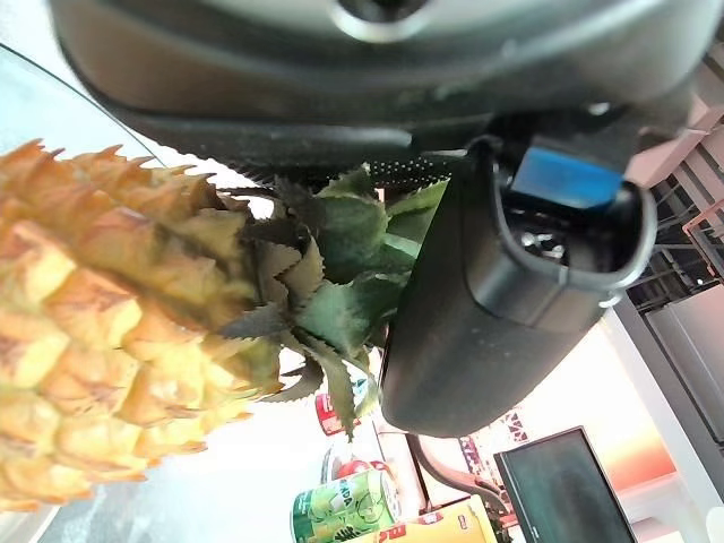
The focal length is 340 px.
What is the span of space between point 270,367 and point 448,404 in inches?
2.07

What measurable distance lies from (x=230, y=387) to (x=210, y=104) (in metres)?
0.074

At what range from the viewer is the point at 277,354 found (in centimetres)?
10.3

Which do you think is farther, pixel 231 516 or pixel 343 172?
pixel 231 516

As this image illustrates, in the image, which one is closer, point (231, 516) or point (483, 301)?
point (483, 301)

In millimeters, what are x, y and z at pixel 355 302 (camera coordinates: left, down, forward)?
(6, 4, 88)

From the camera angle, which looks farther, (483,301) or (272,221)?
(272,221)

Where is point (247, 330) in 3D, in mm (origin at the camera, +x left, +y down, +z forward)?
(35, 12, 91)

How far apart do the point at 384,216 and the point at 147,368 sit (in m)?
0.070

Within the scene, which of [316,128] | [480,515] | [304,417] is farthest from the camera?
[304,417]

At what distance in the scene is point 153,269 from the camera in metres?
0.083

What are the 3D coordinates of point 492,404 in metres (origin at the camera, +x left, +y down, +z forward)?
(-0.027, 0.027, 0.080)

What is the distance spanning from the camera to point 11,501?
0.274 ft

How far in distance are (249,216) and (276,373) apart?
0.047 meters

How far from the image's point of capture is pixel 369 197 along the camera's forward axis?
0.079 metres

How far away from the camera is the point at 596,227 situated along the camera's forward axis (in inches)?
2.41

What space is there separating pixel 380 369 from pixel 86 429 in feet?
0.236

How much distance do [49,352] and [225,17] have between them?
0.257ft

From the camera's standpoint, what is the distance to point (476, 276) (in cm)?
6.1

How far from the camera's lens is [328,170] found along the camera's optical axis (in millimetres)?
75

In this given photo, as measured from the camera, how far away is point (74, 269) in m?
0.077

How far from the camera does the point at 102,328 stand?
0.079 meters

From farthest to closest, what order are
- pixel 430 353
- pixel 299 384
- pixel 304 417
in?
pixel 304 417, pixel 299 384, pixel 430 353
